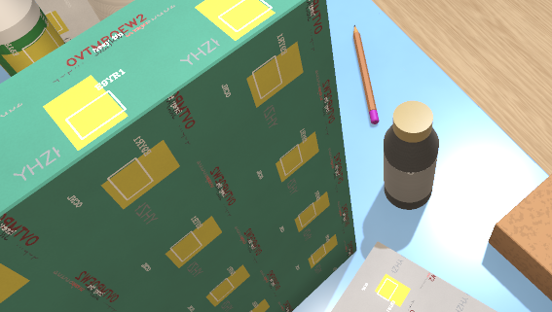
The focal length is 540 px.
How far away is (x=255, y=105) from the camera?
0.240 meters

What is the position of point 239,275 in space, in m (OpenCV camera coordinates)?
(-0.022, 0.074, 0.339)

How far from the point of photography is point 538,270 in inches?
15.90

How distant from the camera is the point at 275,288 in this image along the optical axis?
392 millimetres

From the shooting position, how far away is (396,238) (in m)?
0.468

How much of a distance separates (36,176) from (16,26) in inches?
16.05

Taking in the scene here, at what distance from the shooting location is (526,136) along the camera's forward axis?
1465 mm

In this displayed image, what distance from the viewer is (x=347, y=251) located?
45.1cm

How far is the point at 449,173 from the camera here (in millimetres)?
491

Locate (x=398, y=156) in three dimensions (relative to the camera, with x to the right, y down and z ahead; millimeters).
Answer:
(96, 0, 412)

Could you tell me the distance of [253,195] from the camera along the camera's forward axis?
0.948ft

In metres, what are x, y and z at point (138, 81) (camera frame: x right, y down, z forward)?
(-0.052, -0.028, 0.208)

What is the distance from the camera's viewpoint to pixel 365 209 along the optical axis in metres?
0.488
